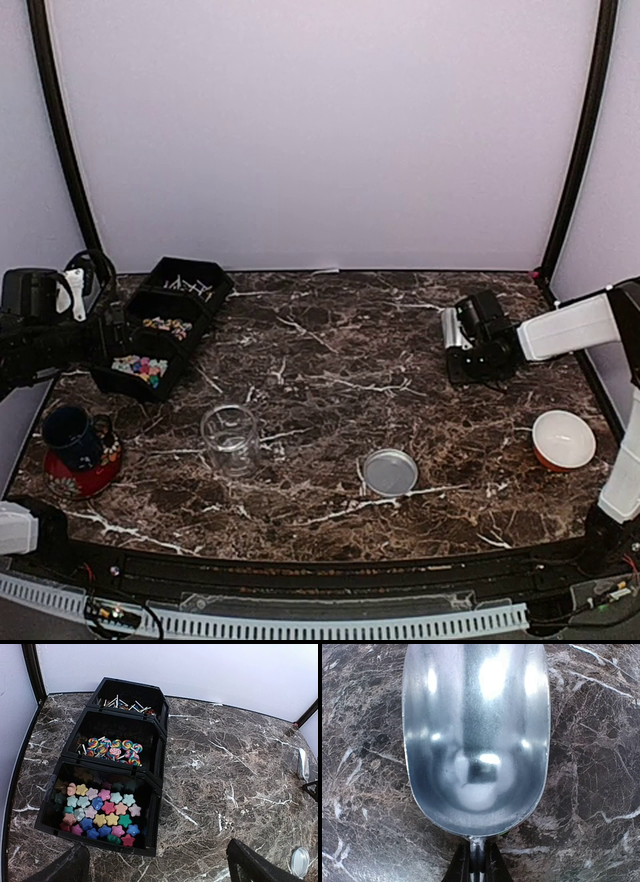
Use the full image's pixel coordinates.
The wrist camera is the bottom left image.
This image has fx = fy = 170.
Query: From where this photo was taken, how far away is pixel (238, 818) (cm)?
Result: 33.5
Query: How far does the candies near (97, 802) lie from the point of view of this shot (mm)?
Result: 282
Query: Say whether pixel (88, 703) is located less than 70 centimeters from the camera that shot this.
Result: Yes.
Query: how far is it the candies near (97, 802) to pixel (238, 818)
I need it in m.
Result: 0.295
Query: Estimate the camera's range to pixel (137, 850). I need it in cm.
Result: 21.0
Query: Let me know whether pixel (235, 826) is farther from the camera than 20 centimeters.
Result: Yes.
